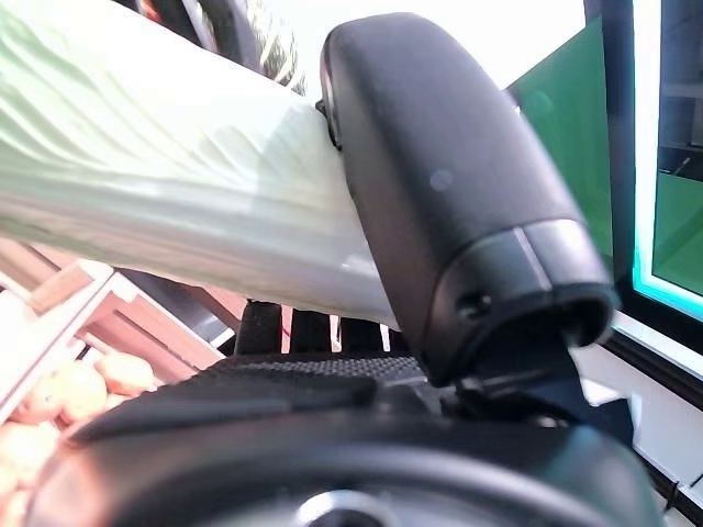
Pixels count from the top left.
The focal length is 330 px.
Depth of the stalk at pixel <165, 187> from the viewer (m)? 0.085 meters
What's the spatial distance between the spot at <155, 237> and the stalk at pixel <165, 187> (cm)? 1.4 centimeters
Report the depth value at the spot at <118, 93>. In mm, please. 85 millimeters
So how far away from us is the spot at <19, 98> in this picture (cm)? 7.7 centimeters
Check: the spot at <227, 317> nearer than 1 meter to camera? Yes
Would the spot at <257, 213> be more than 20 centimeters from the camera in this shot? No
